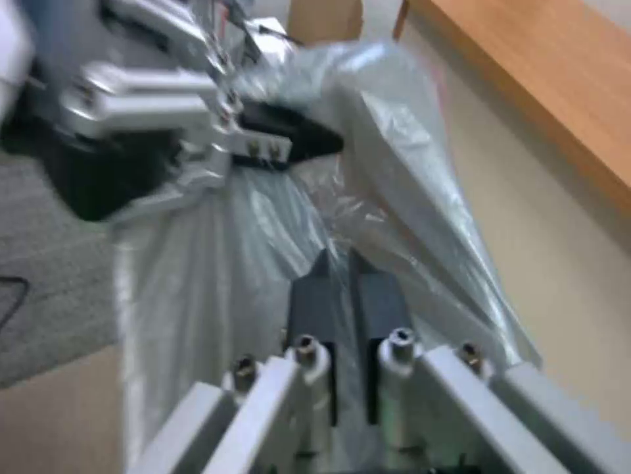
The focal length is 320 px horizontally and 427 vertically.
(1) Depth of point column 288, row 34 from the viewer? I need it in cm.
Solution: Maybe 116.5 centimeters.
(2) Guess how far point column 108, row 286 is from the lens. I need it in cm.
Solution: The camera is 53.9 centimeters from point column 108, row 286.
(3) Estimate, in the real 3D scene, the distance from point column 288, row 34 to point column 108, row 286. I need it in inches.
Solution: That's roughly 35.9 inches.
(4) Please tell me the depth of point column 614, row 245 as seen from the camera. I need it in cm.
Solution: Around 23.6 centimeters.
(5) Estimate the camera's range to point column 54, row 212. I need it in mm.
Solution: It's about 588 millimeters away.
